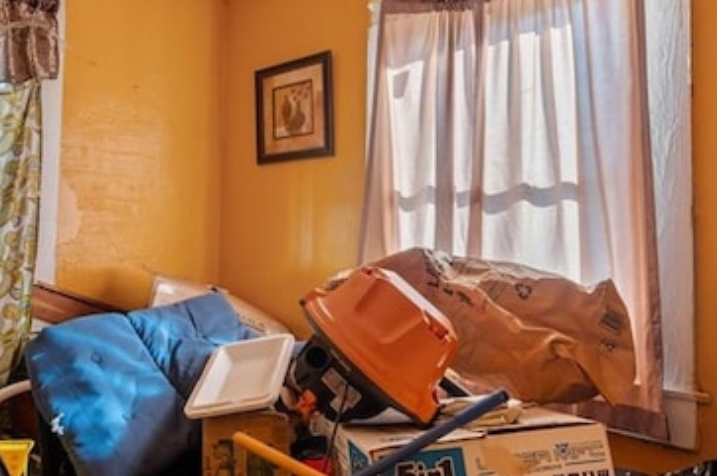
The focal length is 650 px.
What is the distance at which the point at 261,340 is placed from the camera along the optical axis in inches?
79.9

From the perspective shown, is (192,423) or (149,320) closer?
(192,423)

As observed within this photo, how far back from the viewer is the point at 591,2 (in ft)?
7.16

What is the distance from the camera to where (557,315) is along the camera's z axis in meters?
1.95

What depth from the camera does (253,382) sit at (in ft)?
5.83

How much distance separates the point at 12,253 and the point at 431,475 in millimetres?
1703

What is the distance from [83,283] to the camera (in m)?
2.59

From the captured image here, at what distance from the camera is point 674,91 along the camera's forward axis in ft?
6.94

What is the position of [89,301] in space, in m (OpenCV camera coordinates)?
(-1.13, 0.26, 2.58)

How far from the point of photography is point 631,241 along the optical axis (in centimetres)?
211

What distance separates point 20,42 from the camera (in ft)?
7.64

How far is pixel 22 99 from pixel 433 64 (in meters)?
1.55

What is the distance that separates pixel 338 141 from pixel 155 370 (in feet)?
4.22

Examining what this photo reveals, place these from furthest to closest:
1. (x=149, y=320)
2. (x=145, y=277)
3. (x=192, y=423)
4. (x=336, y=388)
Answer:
(x=145, y=277)
(x=149, y=320)
(x=192, y=423)
(x=336, y=388)

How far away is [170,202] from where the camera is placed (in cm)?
299

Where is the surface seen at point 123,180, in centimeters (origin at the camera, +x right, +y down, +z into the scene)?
(-104, -25, 276)

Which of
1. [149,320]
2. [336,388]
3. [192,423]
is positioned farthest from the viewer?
[149,320]

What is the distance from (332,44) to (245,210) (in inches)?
34.2

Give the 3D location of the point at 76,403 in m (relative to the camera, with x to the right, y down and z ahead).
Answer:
(-0.84, 0.50, 1.83)

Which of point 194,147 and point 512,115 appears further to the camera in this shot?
point 194,147

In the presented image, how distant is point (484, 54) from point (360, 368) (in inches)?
52.6

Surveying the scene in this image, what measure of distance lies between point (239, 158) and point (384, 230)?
0.96m

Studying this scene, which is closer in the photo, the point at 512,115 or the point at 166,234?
the point at 512,115
